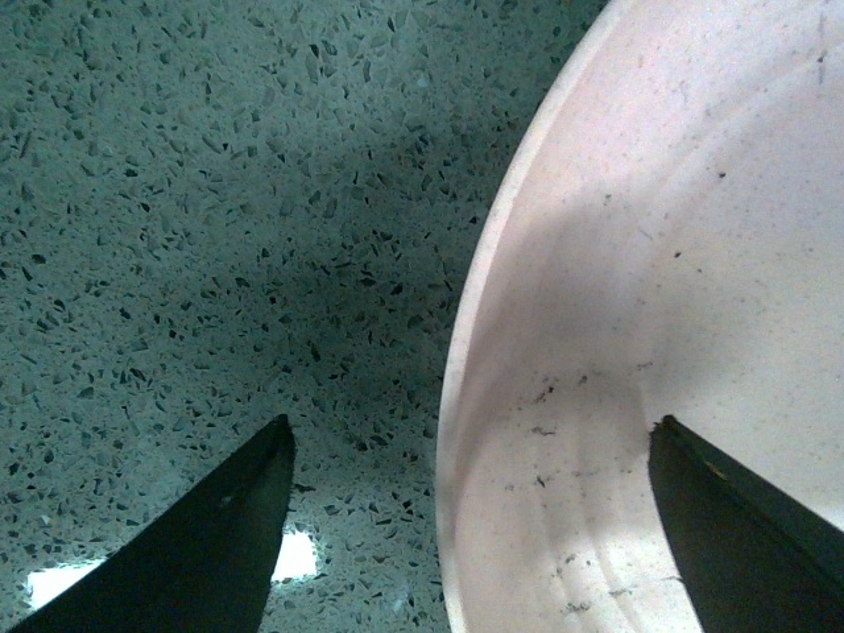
In its own frame, the gripper should go toward the cream-beige plate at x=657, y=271 by 3.8 centimeters to the right and 2.7 centimeters up.
Projected onto the approach axis, the distance from the fingertips to the cream-beige plate comes to 1.8 centimeters.
